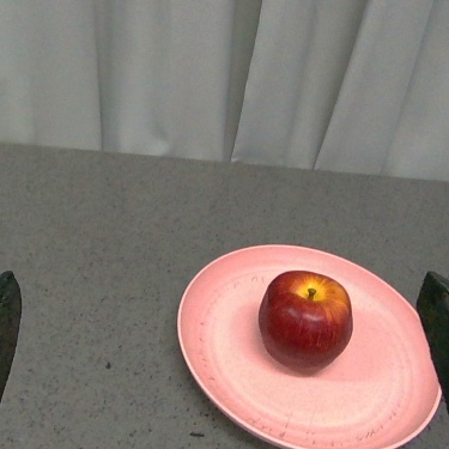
By how much, and which way, is the plate at <358, 408> off to the side of the gripper (centimetres)? Just the number. Use signs: + is right. Answer: 14.2
By how much, and which way, is the apple off to the side of the gripper (centimetres)? Just the number. Count right as positive. Answer: 9.6
By how much should the gripper move forward to bring its tips level with the plate at <358, 408> (centimetres)? Just the number. Answer: 16.9
So how far away from us is the apple in this picture (centimetres)? Just the number. Answer: 37.4
In its own camera frame, must the tool tip rise or drop to point straight at the plate at <358, 408>? Answer: down
